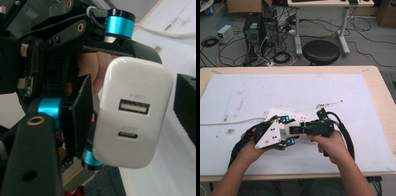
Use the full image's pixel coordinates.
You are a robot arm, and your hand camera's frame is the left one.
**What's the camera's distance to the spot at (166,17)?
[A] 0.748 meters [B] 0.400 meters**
B

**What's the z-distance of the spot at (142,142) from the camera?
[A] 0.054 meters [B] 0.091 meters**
B

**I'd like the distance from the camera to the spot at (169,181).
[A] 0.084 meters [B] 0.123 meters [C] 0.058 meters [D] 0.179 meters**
D

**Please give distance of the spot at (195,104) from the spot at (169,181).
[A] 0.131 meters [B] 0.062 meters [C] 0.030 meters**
A

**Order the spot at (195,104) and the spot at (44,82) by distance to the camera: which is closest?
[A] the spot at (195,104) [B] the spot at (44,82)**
A

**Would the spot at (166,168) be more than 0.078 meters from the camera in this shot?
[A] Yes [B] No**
A

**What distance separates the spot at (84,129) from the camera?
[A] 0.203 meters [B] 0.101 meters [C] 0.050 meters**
B

